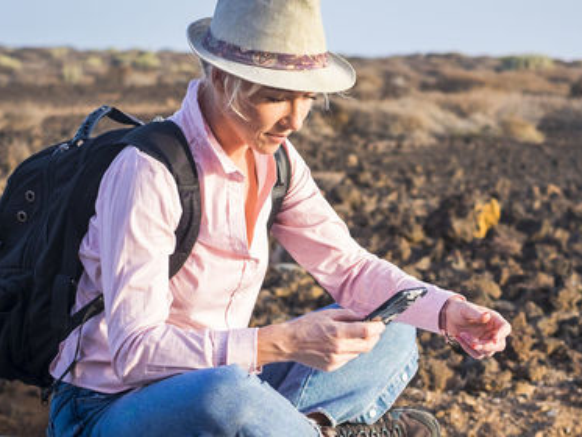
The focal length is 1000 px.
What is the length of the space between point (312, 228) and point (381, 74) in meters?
25.2

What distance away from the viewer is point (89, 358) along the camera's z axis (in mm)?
2169

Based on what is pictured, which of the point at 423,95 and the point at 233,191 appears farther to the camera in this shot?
the point at 423,95

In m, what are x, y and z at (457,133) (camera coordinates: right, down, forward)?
(2.46, -1.25, 14.52)

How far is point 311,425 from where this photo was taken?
6.99ft

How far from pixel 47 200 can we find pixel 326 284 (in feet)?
2.46

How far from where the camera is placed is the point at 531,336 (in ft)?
14.7

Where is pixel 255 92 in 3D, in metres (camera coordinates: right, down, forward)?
(-0.07, -0.26, 2.08)

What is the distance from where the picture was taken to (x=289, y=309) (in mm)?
5030

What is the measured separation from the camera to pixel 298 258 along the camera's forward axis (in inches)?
103

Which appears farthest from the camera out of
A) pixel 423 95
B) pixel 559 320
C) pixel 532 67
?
pixel 532 67

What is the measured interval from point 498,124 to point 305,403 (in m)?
13.6

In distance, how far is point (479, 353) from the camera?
2376mm

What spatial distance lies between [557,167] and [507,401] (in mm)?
7636

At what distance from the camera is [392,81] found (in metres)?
23.6

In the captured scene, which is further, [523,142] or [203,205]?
[523,142]

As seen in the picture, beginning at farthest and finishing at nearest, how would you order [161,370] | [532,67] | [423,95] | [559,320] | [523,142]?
[532,67] → [423,95] → [523,142] → [559,320] → [161,370]

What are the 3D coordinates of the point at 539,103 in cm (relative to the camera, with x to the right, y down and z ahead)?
(437, -203, 1727)

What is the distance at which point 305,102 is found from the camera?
2155mm

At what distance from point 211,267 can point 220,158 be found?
10.0 inches

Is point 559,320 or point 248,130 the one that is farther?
point 559,320

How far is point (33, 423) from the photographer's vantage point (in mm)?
3702

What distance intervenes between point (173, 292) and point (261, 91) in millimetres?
505
